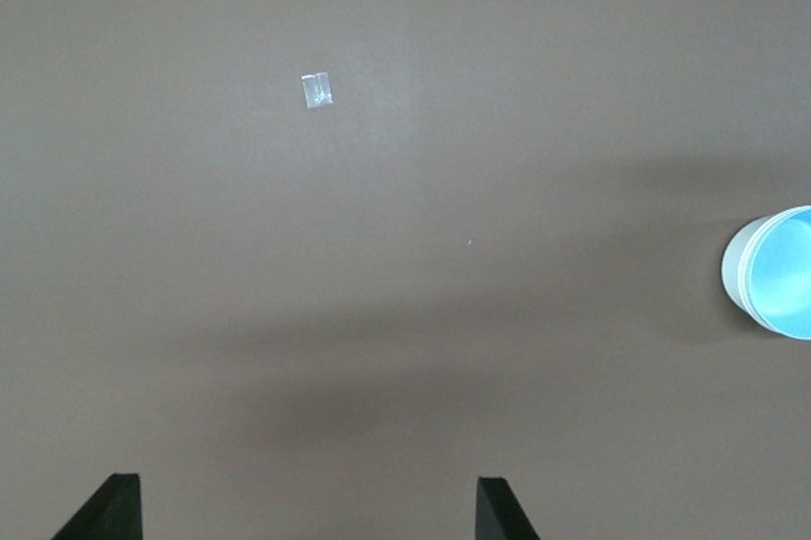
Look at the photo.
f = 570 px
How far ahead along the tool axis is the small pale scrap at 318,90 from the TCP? 384 mm
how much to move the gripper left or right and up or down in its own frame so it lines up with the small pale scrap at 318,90 left by 17 mm, then up by 200 mm
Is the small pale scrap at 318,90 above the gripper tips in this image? yes
